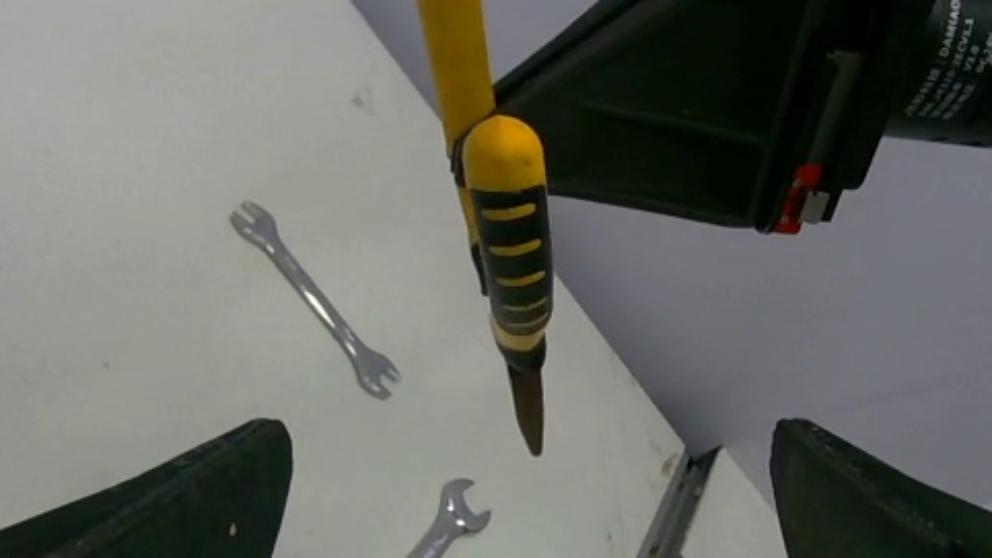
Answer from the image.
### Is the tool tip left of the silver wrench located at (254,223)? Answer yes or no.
No

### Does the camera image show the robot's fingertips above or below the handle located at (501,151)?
Below

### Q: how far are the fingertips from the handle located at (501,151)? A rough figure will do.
0.05 m

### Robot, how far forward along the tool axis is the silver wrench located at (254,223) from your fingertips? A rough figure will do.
0.31 m

